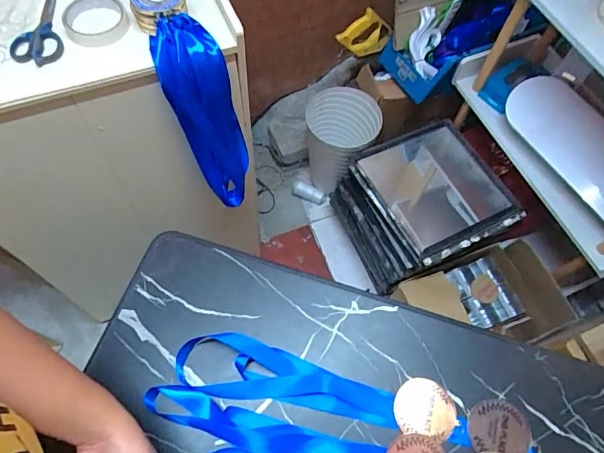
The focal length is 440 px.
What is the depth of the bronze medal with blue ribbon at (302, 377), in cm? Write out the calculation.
Edges: (176, 363), (464, 419)
True size: about 36.7 cm
Size in the image = sqrt((464 - 176)^2 + (419 - 363)^2) = 293 px
Depth = focal length * true size / size in the image = 440 * 36.7 / 293 = 55.1 cm
